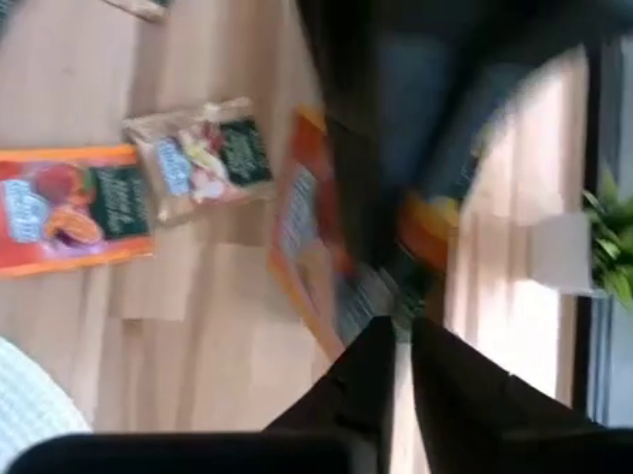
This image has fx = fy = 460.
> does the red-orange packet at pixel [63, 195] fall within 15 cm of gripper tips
No.
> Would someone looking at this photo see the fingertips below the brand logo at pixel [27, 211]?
Yes.
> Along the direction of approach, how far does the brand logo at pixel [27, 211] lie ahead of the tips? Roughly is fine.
Approx. 13 cm.
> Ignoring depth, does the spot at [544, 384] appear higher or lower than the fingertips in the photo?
Lower.
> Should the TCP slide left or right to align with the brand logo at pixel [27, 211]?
Left.
